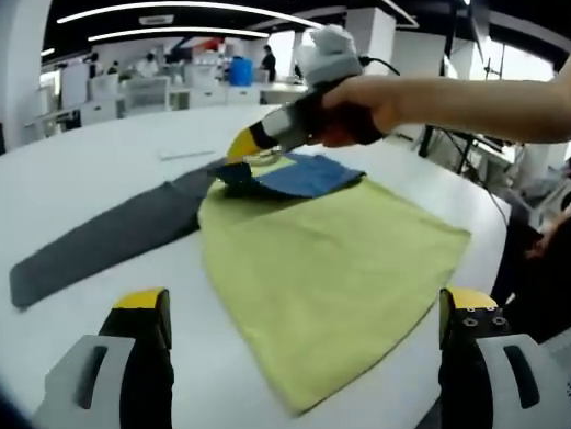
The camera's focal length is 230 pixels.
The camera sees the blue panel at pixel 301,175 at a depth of 43cm.
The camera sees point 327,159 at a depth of 50cm.
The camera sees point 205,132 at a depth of 63cm.
